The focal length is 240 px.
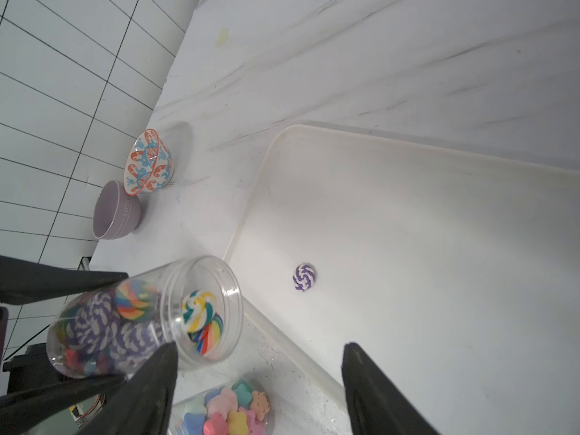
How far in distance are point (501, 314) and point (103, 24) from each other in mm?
742

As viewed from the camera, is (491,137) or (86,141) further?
(86,141)

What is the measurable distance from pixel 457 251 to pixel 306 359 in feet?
0.533

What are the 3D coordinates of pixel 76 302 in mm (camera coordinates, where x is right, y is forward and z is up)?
(-133, 135, -50)

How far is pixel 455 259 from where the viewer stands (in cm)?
21.0

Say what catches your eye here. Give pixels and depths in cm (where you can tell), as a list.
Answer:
- purple bowl [116,211]
- tray [448,226]: 21.7 cm
- patterned bowl [149,162]

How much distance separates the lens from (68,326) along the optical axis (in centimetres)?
12.9

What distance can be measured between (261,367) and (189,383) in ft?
0.426

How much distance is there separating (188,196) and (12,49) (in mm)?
406

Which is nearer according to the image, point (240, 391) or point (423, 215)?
point (423, 215)

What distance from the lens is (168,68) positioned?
1.918ft

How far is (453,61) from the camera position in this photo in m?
0.244

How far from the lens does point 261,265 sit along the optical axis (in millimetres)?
299

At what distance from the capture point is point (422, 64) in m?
0.257

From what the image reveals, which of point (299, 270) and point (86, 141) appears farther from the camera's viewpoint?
point (86, 141)

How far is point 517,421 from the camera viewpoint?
17.8 centimetres

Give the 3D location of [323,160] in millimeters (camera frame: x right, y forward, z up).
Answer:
(36, 286, 61)

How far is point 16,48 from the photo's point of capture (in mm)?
376
